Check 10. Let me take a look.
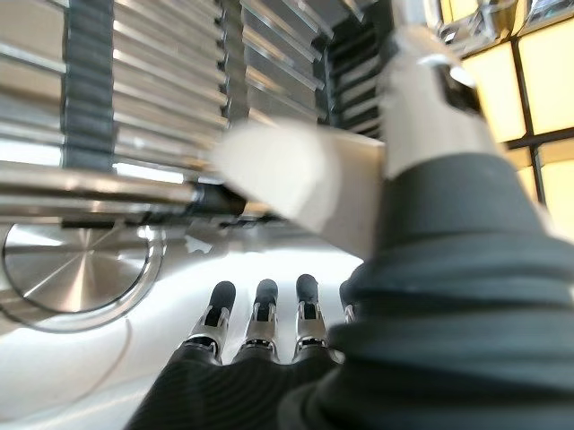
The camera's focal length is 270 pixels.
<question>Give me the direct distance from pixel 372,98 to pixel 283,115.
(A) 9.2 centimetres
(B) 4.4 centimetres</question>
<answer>(A) 9.2 centimetres</answer>
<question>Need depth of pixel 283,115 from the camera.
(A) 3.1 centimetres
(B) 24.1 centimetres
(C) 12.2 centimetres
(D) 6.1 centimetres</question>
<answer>(B) 24.1 centimetres</answer>
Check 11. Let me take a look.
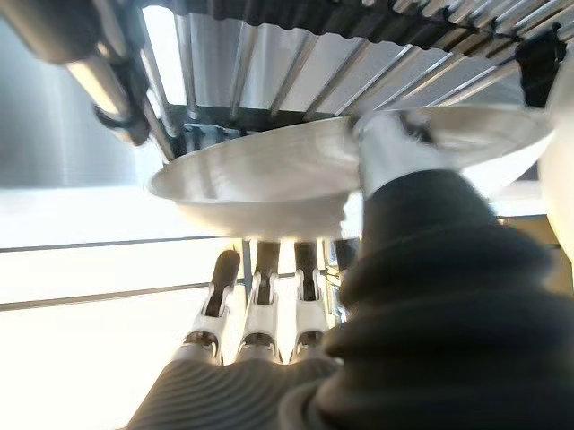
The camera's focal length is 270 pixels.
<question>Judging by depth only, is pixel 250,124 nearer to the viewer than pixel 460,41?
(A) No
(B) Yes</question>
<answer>(A) No</answer>
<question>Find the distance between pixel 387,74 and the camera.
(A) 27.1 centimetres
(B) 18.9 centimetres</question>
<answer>(B) 18.9 centimetres</answer>
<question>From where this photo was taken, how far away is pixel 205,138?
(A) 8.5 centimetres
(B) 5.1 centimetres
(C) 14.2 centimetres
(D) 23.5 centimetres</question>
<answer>(D) 23.5 centimetres</answer>
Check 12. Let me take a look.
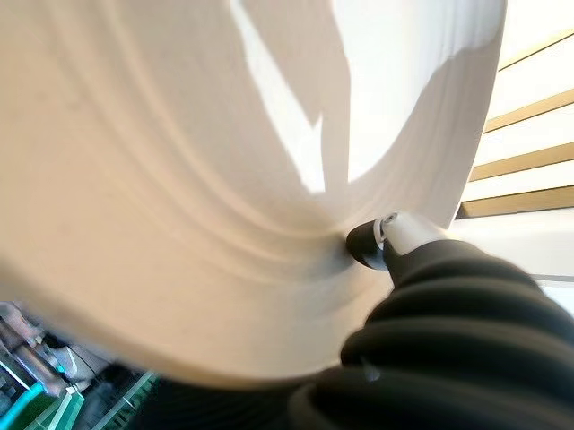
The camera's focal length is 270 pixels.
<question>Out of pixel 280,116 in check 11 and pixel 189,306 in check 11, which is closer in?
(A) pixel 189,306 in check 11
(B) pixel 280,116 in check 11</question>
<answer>(B) pixel 280,116 in check 11</answer>
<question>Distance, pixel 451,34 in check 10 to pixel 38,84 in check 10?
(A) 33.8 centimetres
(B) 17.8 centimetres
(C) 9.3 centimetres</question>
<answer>(A) 33.8 centimetres</answer>
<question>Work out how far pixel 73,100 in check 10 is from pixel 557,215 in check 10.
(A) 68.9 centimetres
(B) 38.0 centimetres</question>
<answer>(B) 38.0 centimetres</answer>
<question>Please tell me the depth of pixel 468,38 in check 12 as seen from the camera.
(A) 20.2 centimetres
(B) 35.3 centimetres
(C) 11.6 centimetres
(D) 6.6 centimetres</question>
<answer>(C) 11.6 centimetres</answer>
